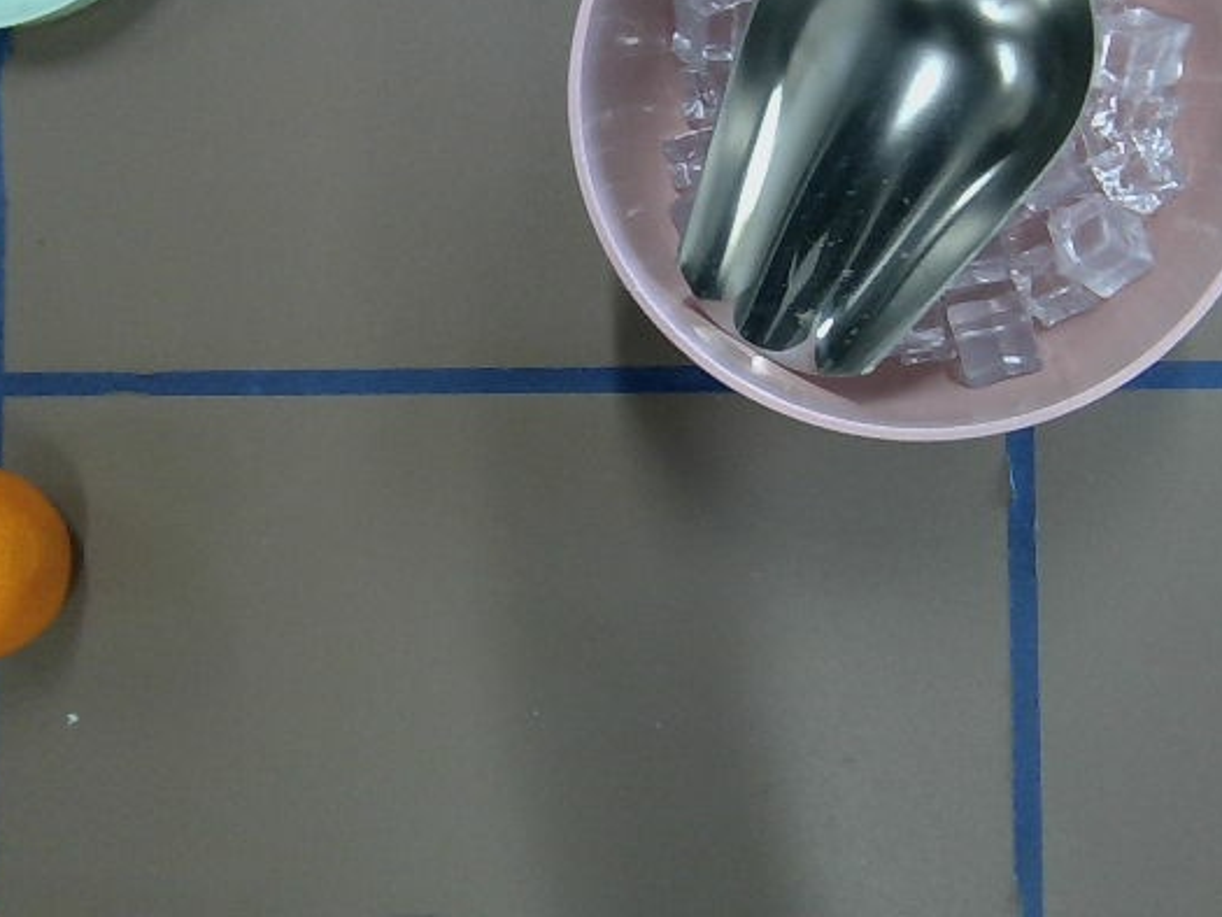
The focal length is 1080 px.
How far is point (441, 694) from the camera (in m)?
0.41
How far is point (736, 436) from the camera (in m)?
0.40
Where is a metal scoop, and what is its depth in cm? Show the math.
Position in the image: (915, 68)
Opposite edges: (755, 15), (1071, 127)
Apparent span = √((1071 - 755)² + (127 - 15)²) = 335 px
Actual span ≈ 9.6 cm
Distance = focal length · actual span / apparent span = 1080 · 9.6 / 335 = 30.9 cm
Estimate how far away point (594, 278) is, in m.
0.41
